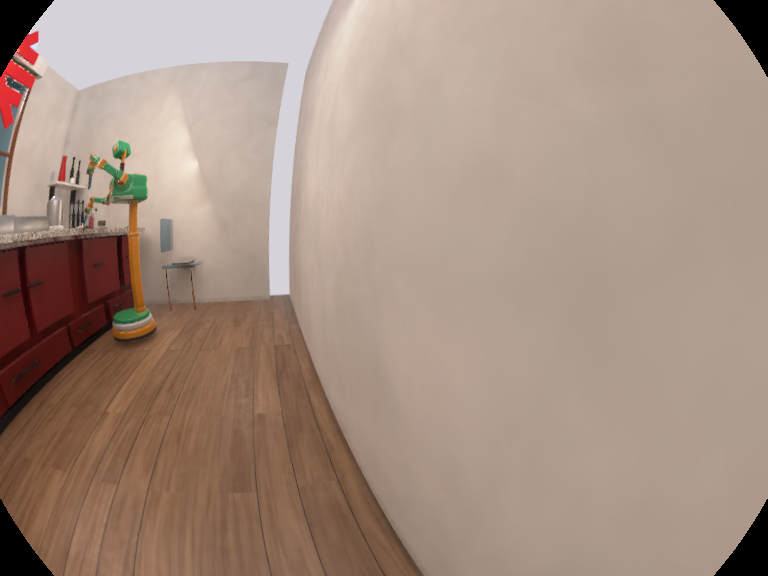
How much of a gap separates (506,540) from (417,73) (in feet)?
2.44

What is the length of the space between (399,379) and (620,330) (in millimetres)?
400

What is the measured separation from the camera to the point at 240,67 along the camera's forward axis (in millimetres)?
2060

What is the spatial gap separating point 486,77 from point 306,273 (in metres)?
1.50

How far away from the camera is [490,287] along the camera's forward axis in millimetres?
274

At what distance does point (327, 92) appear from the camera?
42.78 inches

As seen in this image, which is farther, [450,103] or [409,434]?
[409,434]

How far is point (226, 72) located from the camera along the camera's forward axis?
2008 millimetres

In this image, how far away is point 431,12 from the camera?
29.0 cm

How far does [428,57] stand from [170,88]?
359.6 centimetres

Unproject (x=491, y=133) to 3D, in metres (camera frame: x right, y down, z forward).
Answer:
(0.122, -0.175, 0.246)

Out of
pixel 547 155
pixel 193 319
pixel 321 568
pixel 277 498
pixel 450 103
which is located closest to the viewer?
pixel 547 155

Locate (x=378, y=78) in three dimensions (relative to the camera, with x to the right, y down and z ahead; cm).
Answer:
(-1.4, -52.3, 51.4)

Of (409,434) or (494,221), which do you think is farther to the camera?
(409,434)

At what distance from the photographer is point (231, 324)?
2.02 m

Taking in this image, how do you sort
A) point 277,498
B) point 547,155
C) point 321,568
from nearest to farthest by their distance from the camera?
point 547,155
point 321,568
point 277,498

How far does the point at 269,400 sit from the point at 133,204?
1819 mm

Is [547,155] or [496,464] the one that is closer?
[547,155]

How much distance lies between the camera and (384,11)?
1.492 feet

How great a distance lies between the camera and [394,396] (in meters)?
0.51

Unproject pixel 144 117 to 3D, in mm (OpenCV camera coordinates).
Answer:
(-2833, -2016, 1708)

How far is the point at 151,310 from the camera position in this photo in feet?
6.83

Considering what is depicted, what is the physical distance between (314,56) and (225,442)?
3.11 meters
